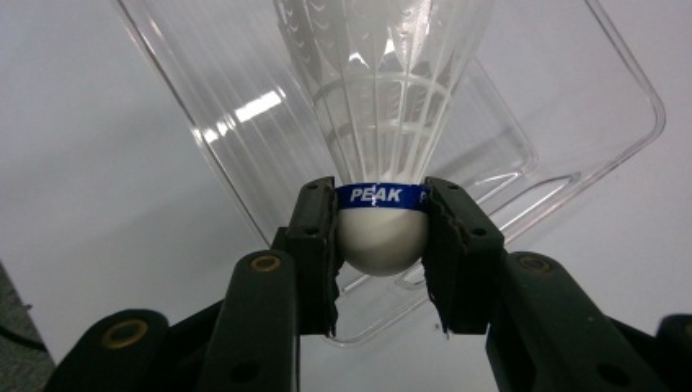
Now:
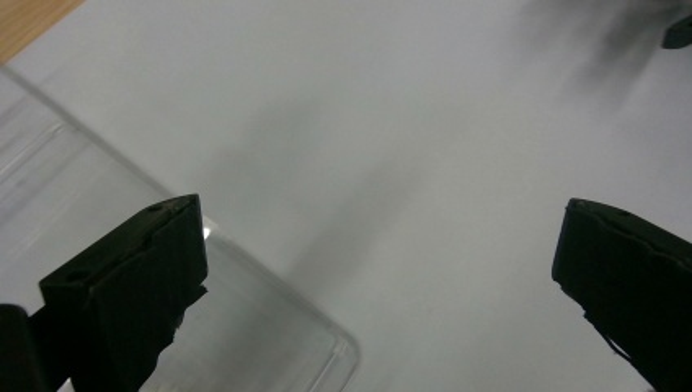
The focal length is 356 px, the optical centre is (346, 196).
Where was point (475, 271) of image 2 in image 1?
[677, 161]
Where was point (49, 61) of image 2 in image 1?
out of view
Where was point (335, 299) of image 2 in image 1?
[538, 122]
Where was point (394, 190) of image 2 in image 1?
[630, 46]
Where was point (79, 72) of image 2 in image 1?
out of view
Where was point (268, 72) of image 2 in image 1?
out of view
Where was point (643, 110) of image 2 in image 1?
out of view
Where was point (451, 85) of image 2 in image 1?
out of view
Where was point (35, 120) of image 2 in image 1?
out of view
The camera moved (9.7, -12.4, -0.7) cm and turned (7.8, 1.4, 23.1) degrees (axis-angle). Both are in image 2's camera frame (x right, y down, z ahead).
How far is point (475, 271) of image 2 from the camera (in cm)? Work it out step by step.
Match in image 1: (677, 161)
Lens distortion: small
Without the rotation = (677, 161) rotated by (-7.8, -1.4, -23.1) degrees = (624, 89)
Disparity in y = 89 - 271 = -182 px
Pixels from centre = 89 - 196 = -107 px
Depth = (focal length * move down - pixels from centre * move ahead) / disparity = (356 * (-12.4) - (-107) * (-0.7)) / (-182) = (-4414.4 - 74.9) / (-182) = -4489.3 / (-182) = 24.7 cm
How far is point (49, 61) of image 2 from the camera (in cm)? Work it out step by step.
Match in image 1: out of view, so can't triangulate
Estimated depth ~ 25.7 cm
